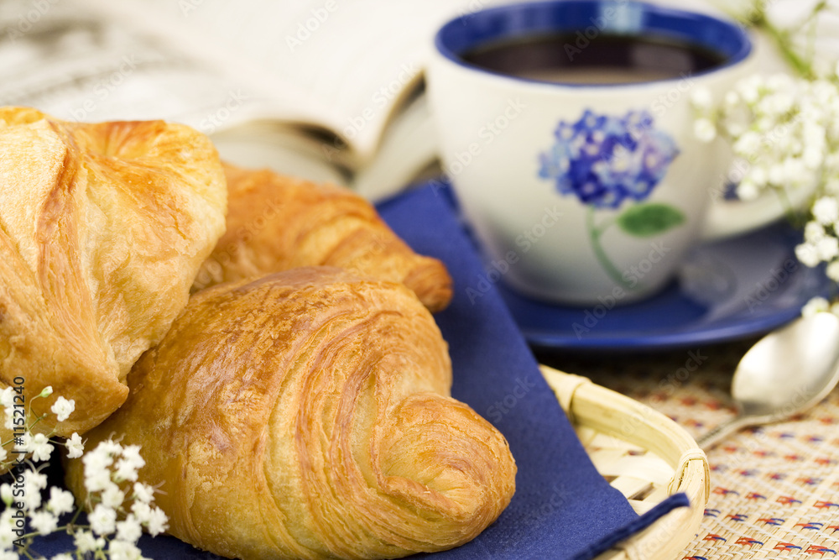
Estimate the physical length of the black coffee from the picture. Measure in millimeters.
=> 81 mm
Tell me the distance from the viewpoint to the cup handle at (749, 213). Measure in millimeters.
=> 392 mm
